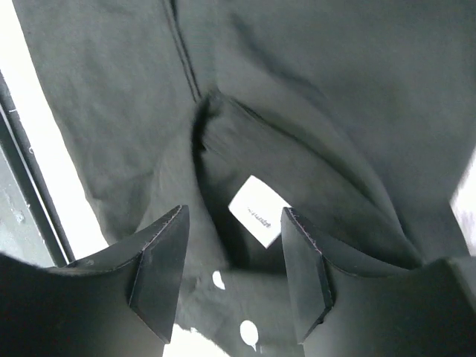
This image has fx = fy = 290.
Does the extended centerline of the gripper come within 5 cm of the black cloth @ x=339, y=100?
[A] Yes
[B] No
B
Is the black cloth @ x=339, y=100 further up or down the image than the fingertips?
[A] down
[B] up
B
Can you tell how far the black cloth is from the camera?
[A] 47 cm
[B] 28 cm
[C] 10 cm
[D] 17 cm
D
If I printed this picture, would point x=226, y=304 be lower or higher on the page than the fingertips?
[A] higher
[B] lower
B
